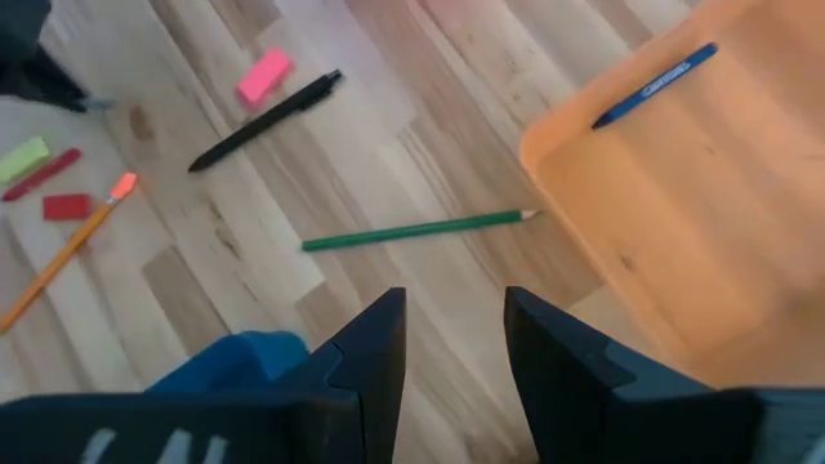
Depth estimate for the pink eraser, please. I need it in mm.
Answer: 325 millimeters
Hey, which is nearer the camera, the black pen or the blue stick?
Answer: the blue stick
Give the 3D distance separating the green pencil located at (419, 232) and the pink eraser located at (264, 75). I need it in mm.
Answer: 173 millimeters
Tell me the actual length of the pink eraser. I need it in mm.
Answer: 50 millimeters
